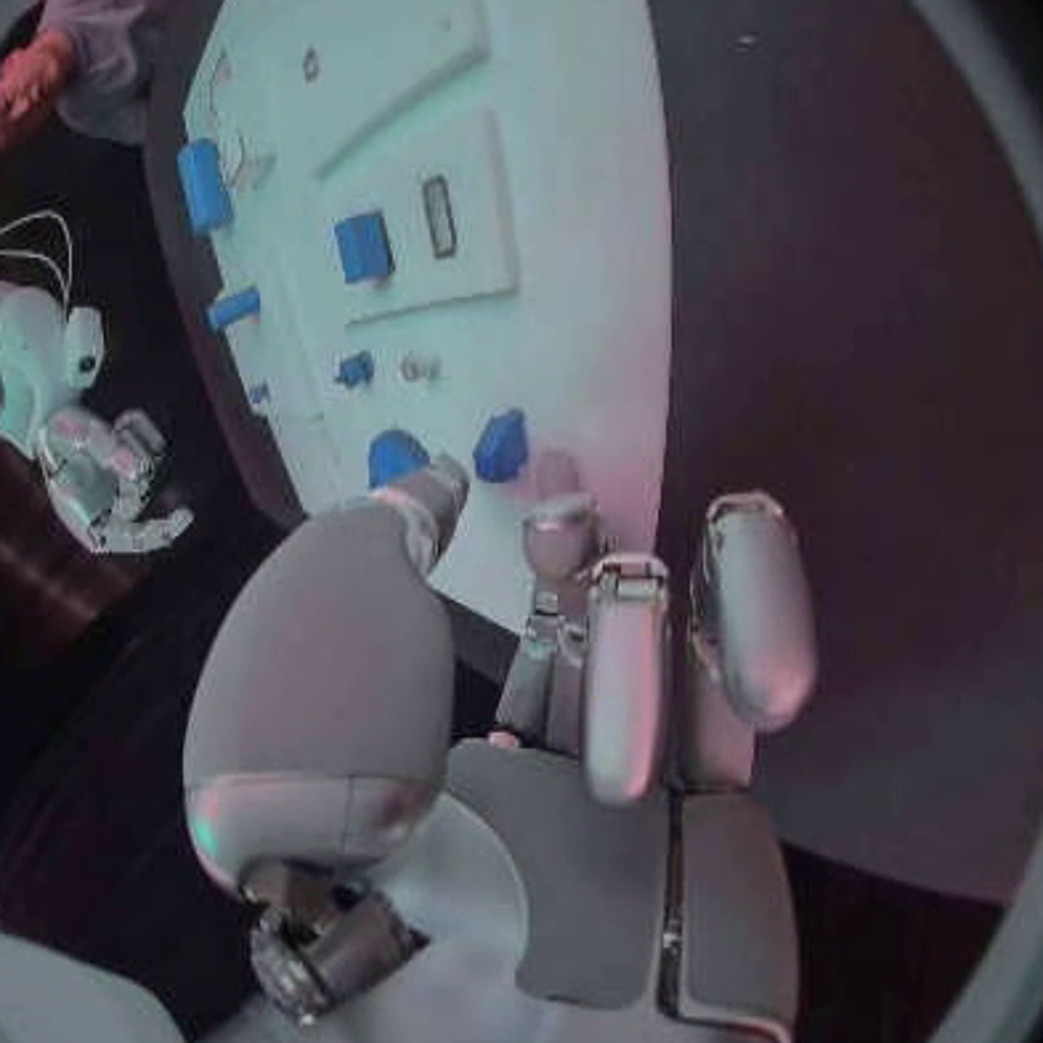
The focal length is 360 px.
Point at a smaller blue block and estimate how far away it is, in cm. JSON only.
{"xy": [364, 242], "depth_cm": 12.2}
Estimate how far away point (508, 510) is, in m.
0.18
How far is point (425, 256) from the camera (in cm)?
12.3
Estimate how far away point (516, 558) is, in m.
0.19
